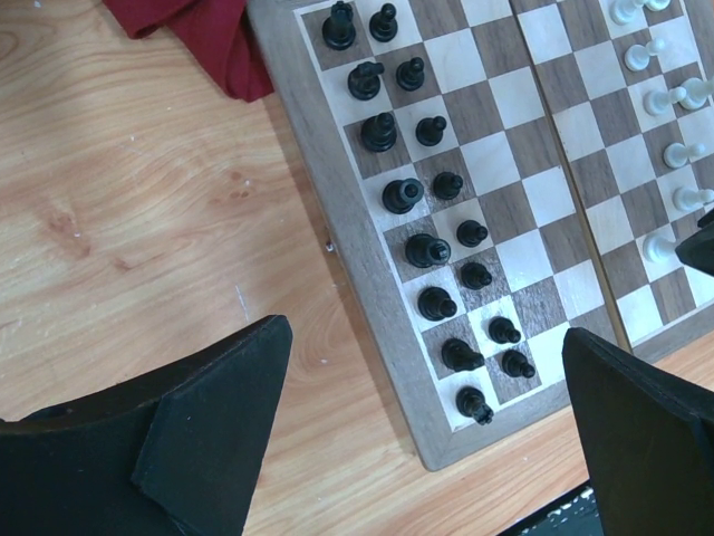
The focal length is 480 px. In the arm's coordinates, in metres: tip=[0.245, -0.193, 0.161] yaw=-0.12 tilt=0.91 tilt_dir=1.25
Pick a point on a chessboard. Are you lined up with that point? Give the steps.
Chessboard: at (475, 295)
Going straight down, the gripper lands at: (372, 307)
Offset right in the picture ≈ 0.060 m
Offset up in the picture ≈ 0.008 m
Picture right, in the arm's axes = (cos(yaw), sin(yaw)) = (cos(-0.12), sin(-0.12)) = (0.993, -0.120)
Picture up, in the arm's axes = (-sin(yaw), cos(yaw)) = (0.120, 0.993)
Move = offset right × picture right + offset up × picture up = 0.060 × (0.993, -0.120) + 0.008 × (0.120, 0.993) = (0.061, 0.001) m
Goal = tip + move = (0.245, -0.193) + (0.061, 0.001) = (0.306, -0.192) m
Distance to move = √(0.061² + 0.001²) = 0.061 m
Lined up (within 0.02 m)? 0.061 ≥ 0.02, so no
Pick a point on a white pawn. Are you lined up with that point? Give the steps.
White pawn: at (679, 153)
Going straight down, the gripper lands at: (372, 307)
Offset right in the picture ≈ 0.195 m
Offset up in the picture ≈ 0.101 m
Picture right, in the arm's axes = (cos(yaw), sin(yaw)) = (cos(-0.12), sin(-0.12)) = (0.993, -0.120)
Picture up, in the arm's axes = (-sin(yaw), cos(yaw)) = (0.120, 0.993)
Move = offset right × picture right + offset up × picture up = 0.195 × (0.993, -0.120) + 0.101 × (0.120, 0.993) = (0.206, 0.077) m
Goal = tip + move = (0.245, -0.193) + (0.206, 0.077) = (0.451, -0.116) m
Distance to move = √(0.206² + 0.077²) = 0.220 m
Lined up (within 0.02 m)? 0.220 ≥ 0.02, so no
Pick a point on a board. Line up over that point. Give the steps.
Board: at (502, 147)
Going straight down, the gripper lands at: (372, 307)
Offset right in the picture ≈ 0.074 m
Offset up in the picture ≈ 0.095 m
Picture right, in the arm's axes = (cos(yaw), sin(yaw)) = (cos(-0.12), sin(-0.12)) = (0.993, -0.120)
Picture up, in the arm's axes = (-sin(yaw), cos(yaw)) = (0.120, 0.993)
Move = offset right × picture right + offset up × picture up = 0.074 × (0.993, -0.120) + 0.095 × (0.120, 0.993) = (0.085, 0.085) m
Goal = tip + move = (0.245, -0.193) + (0.085, 0.085) = (0.330, -0.108) m
Distance to move = √(0.085² + 0.085²) = 0.120 m
Lined up already (within 0.02 m)? 0.120 ≥ 0.02, so no
